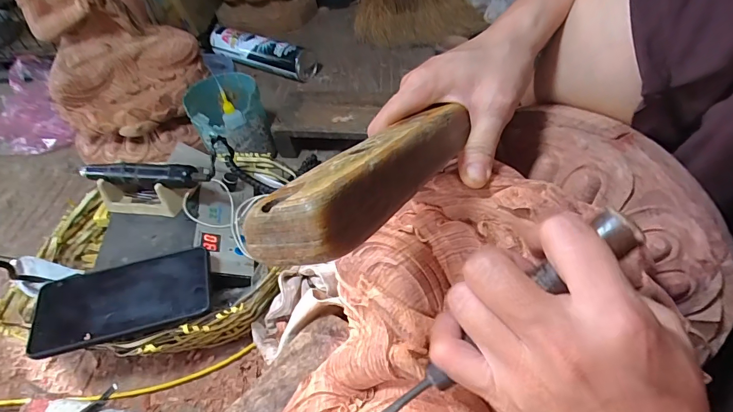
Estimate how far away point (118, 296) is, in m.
0.387
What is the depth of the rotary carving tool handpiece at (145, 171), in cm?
47.0
